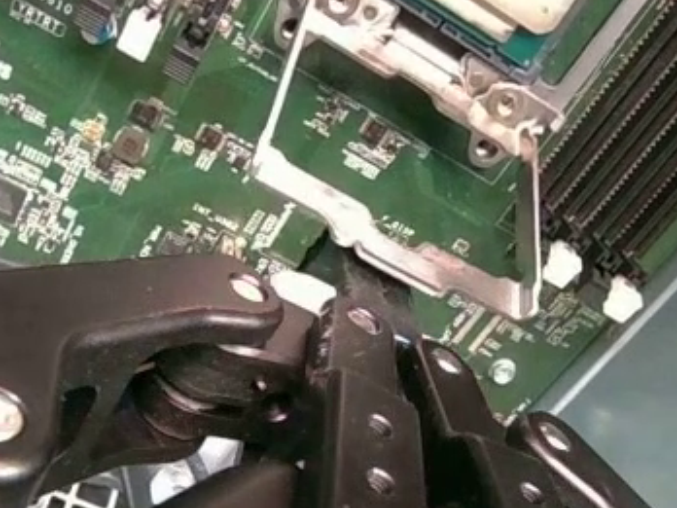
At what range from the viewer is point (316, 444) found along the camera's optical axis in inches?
3.39

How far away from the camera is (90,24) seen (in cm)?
16.9

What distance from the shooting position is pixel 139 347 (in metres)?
0.09

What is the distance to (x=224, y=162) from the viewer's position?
7.72 inches

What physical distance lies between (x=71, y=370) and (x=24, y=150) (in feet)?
0.41

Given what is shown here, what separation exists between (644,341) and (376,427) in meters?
0.14

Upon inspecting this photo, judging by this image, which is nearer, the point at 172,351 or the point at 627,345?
the point at 172,351

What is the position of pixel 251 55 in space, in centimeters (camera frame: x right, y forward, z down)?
(-2.0, 18.4, -4.6)

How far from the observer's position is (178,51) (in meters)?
0.16

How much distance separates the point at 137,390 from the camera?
10.6 centimetres

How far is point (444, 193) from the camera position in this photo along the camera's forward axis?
0.665 ft

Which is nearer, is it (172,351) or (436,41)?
(172,351)

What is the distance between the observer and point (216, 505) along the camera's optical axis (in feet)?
0.24

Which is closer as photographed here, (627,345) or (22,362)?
(22,362)

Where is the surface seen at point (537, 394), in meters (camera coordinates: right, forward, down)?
(0.060, 0.235, 0.043)

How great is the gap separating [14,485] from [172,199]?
14.1 centimetres

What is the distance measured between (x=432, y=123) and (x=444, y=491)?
11.4 centimetres
